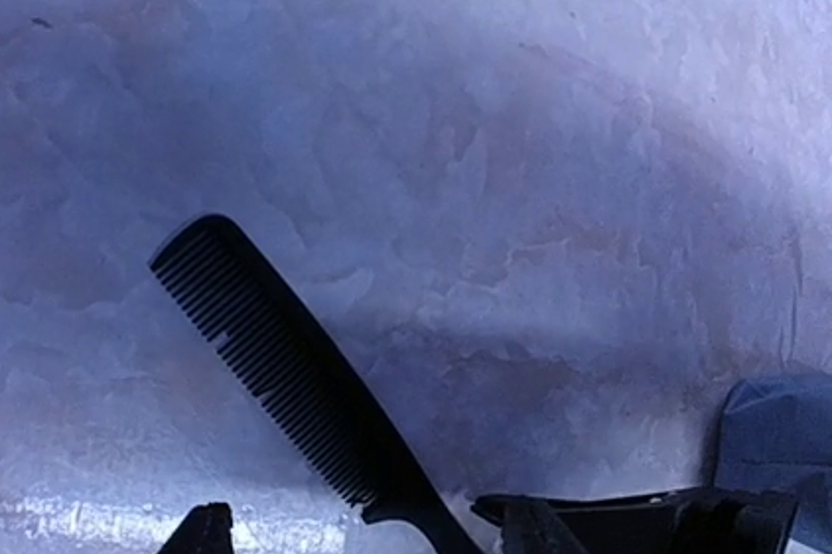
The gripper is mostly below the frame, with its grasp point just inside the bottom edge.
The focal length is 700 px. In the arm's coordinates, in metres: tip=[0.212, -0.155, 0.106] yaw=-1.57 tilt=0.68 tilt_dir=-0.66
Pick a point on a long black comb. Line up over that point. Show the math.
Long black comb: at (211, 269)
Going straight down, the gripper lands at: (204, 396)
Error right in the image ≈ 0.004 m
Error up in the image ≈ 0.036 m
Image right, in the arm's axes = (cos(yaw), sin(yaw)) = (cos(-1.57), sin(-1.57)) = (0.001, -1.000)
Image up, in the arm's axes = (-sin(yaw), cos(yaw)) = (1.000, 0.001)
Move = error right · image right + error up · image up = 0.004 · (0.001, -1.000) + 0.036 · (1.000, 0.001) = (0.036, -0.004) m
Target = tip + move = (0.212, -0.155) + (0.036, -0.004) = (0.248, -0.159) m
Length of the move = √(0.036² + (-0.004)²) = 0.036 m
Lined up before the move (within 0.02 m)? 0.036 ≥ 0.02, so no
